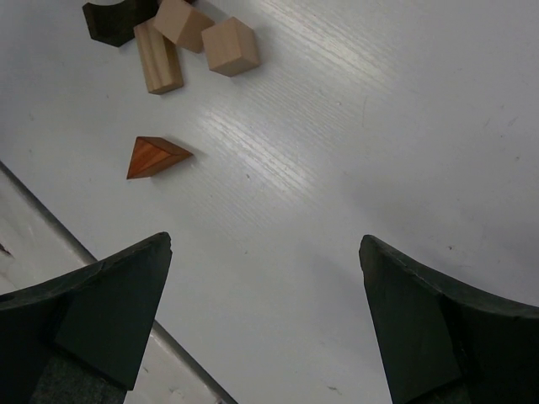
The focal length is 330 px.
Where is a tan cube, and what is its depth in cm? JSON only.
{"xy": [231, 48], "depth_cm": 23.7}
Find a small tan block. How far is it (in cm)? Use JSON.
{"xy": [157, 52], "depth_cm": 28.0}
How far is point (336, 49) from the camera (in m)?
0.236
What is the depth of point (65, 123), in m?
0.361
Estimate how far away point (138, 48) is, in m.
0.288
